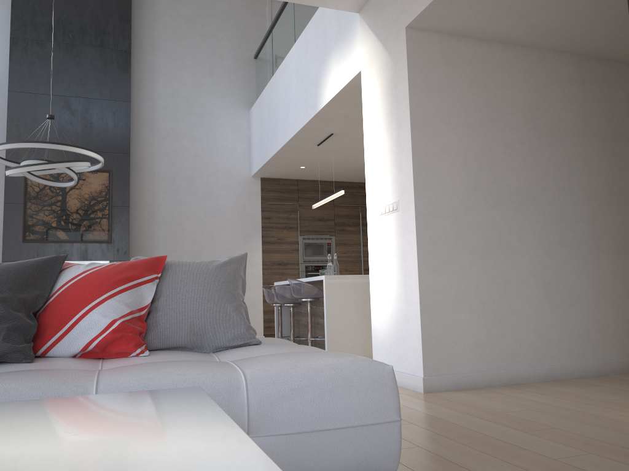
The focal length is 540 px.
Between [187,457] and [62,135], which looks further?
[62,135]

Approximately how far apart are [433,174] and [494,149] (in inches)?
21.9

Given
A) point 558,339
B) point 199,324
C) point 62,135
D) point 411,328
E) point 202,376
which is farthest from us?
point 62,135

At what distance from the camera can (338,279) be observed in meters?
5.31

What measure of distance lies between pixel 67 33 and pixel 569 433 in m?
7.57

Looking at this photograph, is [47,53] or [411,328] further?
[47,53]

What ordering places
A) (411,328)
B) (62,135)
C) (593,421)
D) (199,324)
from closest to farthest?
1. (199,324)
2. (593,421)
3. (411,328)
4. (62,135)

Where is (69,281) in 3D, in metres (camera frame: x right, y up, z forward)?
(-0.96, -0.18, 2.13)

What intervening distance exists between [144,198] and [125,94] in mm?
1455

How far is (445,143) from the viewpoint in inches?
150

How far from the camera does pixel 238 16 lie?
336 inches

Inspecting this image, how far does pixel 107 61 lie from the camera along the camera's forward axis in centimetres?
748

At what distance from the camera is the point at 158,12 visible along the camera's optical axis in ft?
26.7

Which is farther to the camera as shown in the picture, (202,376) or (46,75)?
(46,75)

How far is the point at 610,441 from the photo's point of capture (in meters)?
2.27

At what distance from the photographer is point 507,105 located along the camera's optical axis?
4.04m

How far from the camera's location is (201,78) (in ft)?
27.0

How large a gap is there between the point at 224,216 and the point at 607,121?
5287 mm

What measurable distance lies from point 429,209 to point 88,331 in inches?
94.5

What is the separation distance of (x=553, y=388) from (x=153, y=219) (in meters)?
5.82

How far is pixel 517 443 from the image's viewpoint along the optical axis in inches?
89.9

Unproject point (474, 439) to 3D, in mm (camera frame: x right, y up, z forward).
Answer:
(694, -885, 2361)

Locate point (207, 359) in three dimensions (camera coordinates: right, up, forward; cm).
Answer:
(-40, -46, 204)
